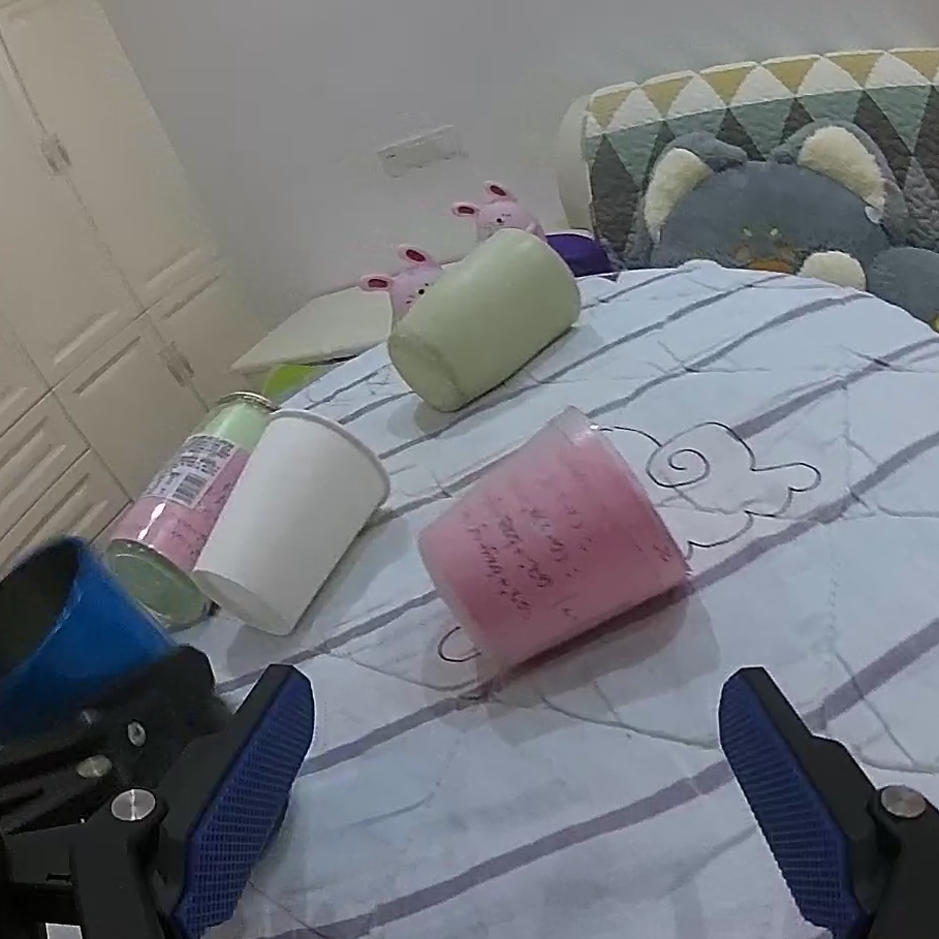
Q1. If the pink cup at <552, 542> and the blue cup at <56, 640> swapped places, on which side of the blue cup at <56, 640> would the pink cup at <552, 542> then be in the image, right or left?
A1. left

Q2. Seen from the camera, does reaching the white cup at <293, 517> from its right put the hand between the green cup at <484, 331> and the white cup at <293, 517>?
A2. yes

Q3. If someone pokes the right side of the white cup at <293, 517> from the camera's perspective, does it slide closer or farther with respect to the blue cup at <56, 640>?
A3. closer

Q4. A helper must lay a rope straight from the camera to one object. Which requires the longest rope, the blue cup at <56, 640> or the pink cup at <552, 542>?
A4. the pink cup

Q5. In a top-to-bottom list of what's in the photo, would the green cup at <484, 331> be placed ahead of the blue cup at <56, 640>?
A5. yes

